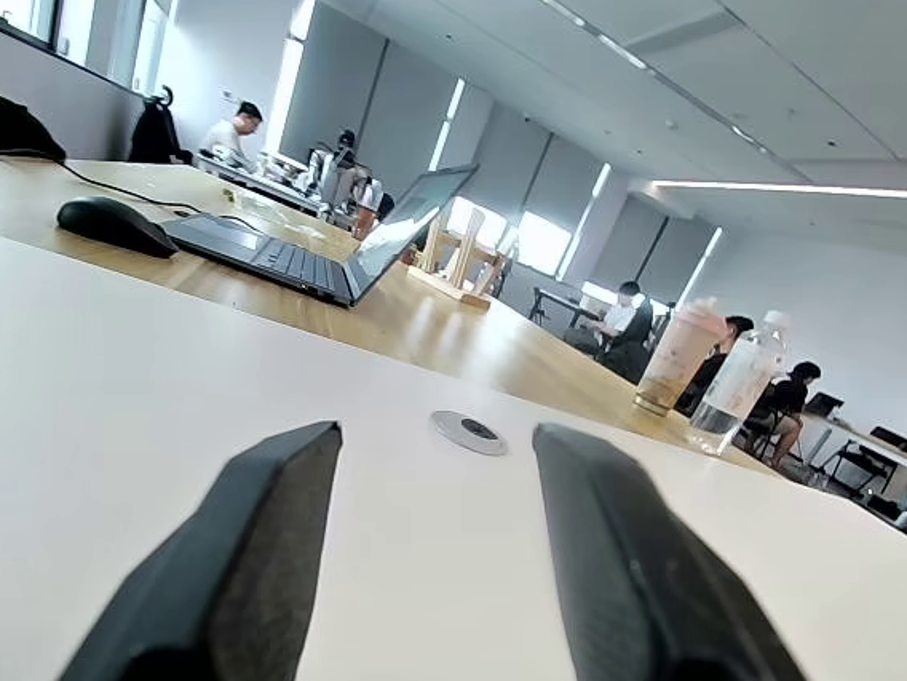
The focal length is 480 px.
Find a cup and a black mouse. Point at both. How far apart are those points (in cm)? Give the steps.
Cup: at (676, 358), depth ≈ 73.4 cm
Black mouse: at (115, 224), depth ≈ 41.9 cm
Offset across the image ≈ 65.6 cm
Depth offset = 73.4 - 41.9 = 31.5 cm
Total distance = sqrt(offset across the image^2 + depth offset^2) = sqrt(65.6^2 + 31.5^2) = 72.8 cm
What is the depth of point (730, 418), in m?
0.64
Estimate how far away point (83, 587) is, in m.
0.12
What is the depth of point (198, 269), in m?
0.46
